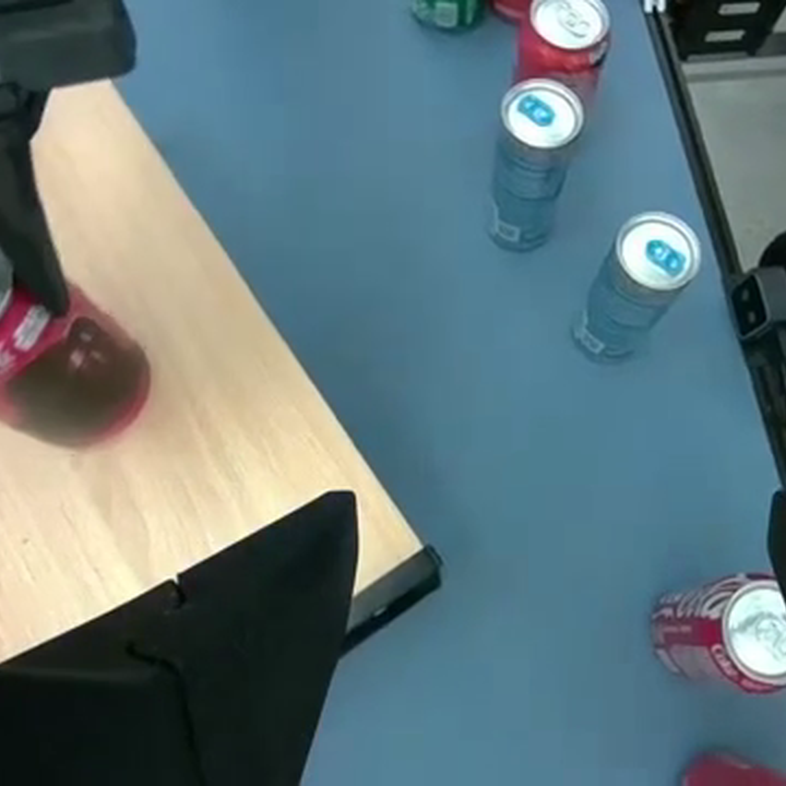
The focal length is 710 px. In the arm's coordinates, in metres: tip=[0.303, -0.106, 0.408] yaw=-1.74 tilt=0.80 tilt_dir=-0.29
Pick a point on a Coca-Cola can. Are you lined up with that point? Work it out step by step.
Coca-Cola can: at (723, 629)
Going straight down, the gripper lands at: (444, 687)
Gap right in the image: about 0.142 m
Gap up in the image: about 0.020 m
Image right, in the arm's axes = (cos(yaw), sin(yaw)) = (cos(-1.74), sin(-1.74)) = (-0.168, -0.986)
Image up, in the arm's axes = (-sin(yaw), cos(yaw)) = (0.986, -0.168)
Move = gap right * image right + gap up * image up = 0.142 * (-0.168, -0.986) + 0.020 * (0.986, -0.168) = (-0.004, -0.143) m
Target = tip + move = (0.303, -0.106) + (-0.004, -0.143) = (0.299, -0.249) m
Length of the move = sqrt((-0.004)^2 + (-0.143)^2) = 0.143 m
Lined up (within 0.02 m)? 0.143 >= 0.02, so no
